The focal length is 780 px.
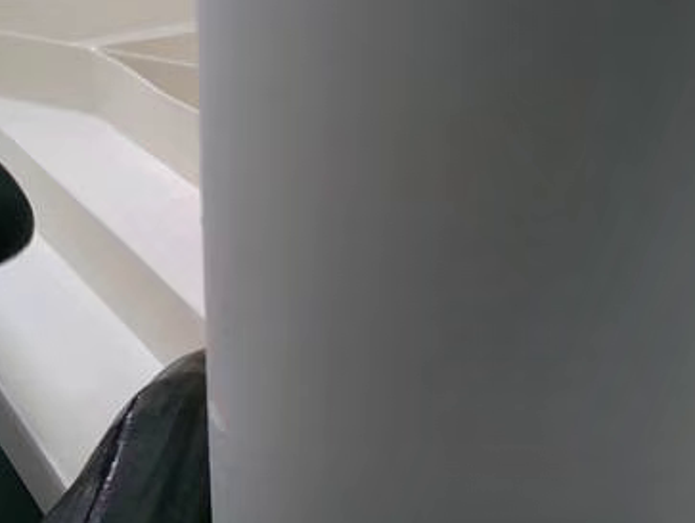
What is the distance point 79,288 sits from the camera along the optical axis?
210 mm

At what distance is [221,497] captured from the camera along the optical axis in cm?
5.9

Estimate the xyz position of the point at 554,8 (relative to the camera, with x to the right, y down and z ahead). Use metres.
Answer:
(0.012, -0.015, 0.046)

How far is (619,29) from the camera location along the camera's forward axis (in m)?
0.05

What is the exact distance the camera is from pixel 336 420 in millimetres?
52

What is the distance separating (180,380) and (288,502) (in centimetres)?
2.4

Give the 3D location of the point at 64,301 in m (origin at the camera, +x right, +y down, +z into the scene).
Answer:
(-0.076, 0.011, 0.204)

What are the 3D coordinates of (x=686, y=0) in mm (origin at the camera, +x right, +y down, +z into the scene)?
(19, -15, 45)

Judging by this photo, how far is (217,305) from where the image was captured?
5.6cm

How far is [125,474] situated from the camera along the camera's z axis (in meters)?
0.06

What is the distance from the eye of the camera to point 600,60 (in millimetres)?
47

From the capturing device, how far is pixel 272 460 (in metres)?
0.06

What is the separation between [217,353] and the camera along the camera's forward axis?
2.24 inches
